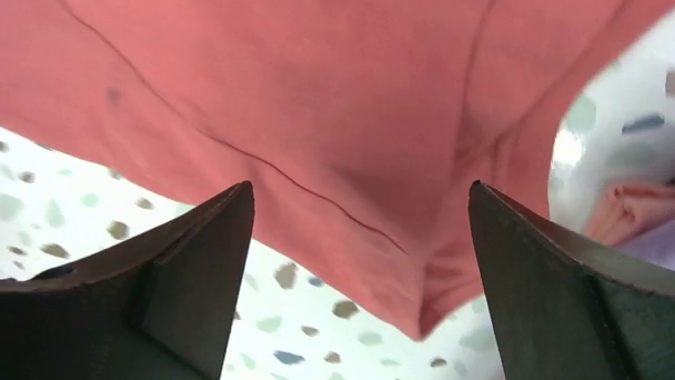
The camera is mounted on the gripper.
To be level with the cloth at x=630, y=208, the gripper must still advance 1 cm.
The horizontal offset in the image from the tool tip to the cloth at x=630, y=208 is 11 cm right.
